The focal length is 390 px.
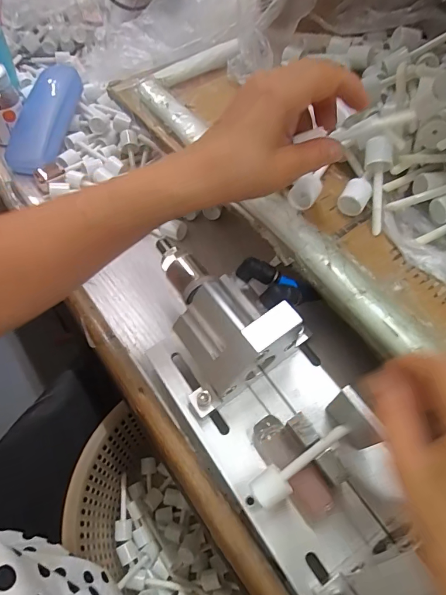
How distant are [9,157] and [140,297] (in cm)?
24.3

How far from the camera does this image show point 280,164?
229mm

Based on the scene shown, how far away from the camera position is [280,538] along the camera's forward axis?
0.266 m

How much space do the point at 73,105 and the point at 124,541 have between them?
545mm

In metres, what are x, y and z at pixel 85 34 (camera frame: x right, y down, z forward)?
(-0.211, -0.403, 0.603)

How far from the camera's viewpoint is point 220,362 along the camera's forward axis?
27.4cm

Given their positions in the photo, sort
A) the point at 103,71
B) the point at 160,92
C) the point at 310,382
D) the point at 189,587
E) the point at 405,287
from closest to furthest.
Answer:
1. the point at 405,287
2. the point at 310,382
3. the point at 160,92
4. the point at 189,587
5. the point at 103,71

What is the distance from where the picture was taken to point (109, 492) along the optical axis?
1.615 feet

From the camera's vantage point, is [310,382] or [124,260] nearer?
[310,382]

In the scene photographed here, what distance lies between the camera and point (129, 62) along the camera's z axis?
0.498 meters

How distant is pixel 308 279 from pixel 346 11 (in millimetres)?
300

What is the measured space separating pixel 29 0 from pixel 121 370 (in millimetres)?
559

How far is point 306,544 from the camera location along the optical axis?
0.261 m

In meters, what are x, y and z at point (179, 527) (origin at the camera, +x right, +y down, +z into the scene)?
(-0.053, 0.283, 0.484)

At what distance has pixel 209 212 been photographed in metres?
0.441

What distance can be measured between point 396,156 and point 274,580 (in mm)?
318

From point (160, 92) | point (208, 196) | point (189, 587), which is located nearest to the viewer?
point (208, 196)

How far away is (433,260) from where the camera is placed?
28.2 centimetres

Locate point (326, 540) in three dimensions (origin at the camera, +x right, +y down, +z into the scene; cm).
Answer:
(6.9, 16.1, 26.1)

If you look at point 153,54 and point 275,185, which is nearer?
point 275,185

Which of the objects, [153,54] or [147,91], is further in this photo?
[153,54]

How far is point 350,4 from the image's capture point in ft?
1.277

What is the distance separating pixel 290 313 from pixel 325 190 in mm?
126
